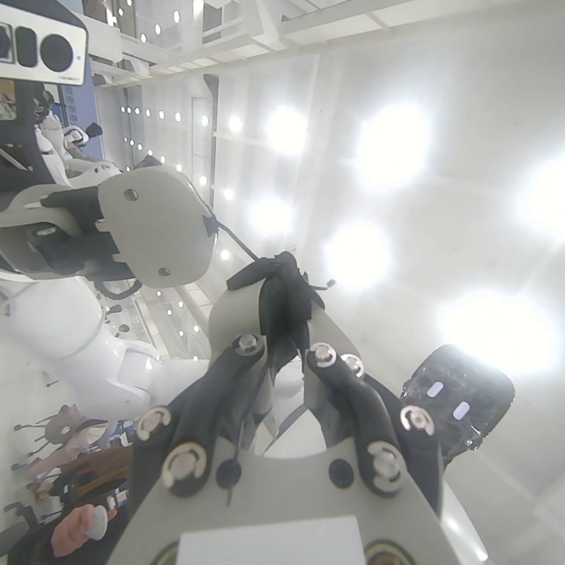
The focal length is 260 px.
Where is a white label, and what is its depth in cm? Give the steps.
Pixel: (315, 558)
Edge pixels: (177, 557), (363, 557)
Apparent size = 363 − 177 = 186 px
Physical size ≈ 3.6 cm
Depth = focal length × physical size / apparent size = 260 × 3.6 / 186 = 5.0 cm
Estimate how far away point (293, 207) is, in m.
5.032
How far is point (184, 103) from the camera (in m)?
5.876
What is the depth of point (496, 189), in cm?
276.6
